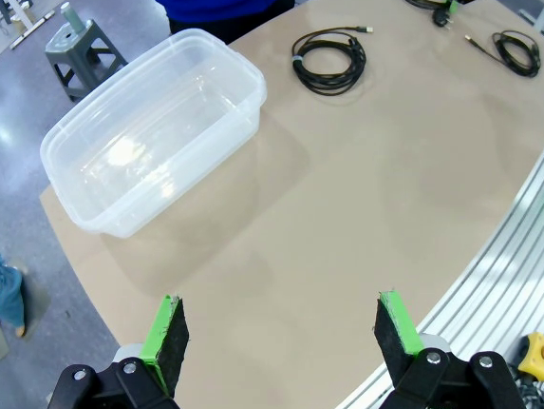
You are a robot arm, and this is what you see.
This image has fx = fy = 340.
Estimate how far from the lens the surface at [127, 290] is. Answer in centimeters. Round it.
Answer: 48
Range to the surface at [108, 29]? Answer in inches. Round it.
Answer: 81
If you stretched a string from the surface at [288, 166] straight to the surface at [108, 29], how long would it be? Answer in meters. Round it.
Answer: 2.28
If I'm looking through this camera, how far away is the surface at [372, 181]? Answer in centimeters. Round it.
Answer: 52
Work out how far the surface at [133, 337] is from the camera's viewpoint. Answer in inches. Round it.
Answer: 18
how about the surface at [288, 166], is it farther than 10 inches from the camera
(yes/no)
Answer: yes
